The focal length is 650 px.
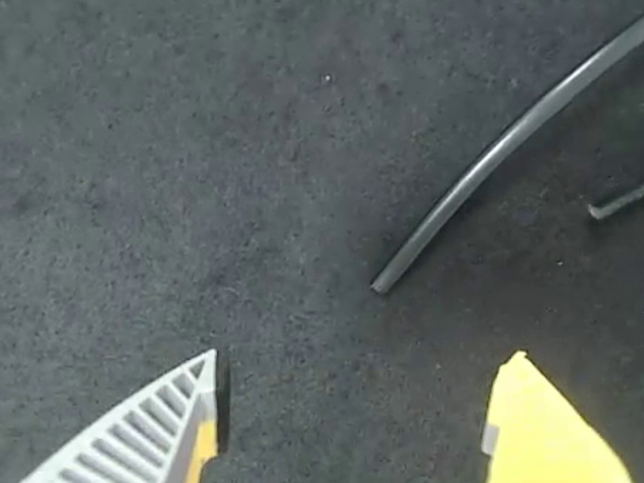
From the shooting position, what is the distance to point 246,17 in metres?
0.163

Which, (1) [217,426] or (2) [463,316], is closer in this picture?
(1) [217,426]

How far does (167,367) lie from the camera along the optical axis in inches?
7.06

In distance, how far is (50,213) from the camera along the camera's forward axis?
17.1 centimetres

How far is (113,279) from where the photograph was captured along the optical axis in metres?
0.175

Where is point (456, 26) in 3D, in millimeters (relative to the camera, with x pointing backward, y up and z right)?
(-165, 52, 32)

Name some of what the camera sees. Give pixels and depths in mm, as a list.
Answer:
- table (73, 150): 169 mm

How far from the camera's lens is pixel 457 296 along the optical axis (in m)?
0.177

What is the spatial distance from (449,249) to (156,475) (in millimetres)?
106

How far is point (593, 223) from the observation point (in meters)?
0.174

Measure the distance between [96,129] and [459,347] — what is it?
0.113 m

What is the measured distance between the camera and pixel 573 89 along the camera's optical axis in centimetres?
14.9

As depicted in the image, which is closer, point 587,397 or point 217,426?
point 217,426

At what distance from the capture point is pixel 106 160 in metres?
0.169

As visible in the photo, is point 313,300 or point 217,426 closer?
point 217,426

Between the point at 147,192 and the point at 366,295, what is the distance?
65 millimetres

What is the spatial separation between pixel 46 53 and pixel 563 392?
16.4 centimetres

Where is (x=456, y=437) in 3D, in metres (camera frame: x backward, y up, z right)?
(-0.184, -0.055, 0.037)
